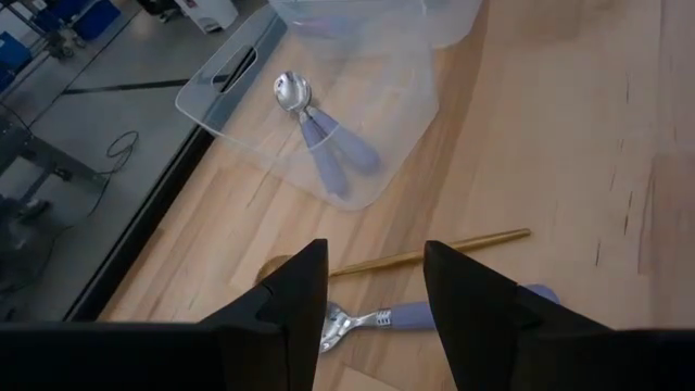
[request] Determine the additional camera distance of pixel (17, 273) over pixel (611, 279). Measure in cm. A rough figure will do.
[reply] Around 183 cm
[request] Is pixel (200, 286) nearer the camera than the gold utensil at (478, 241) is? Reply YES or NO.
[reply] NO
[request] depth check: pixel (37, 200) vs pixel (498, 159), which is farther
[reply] Pixel (37, 200)
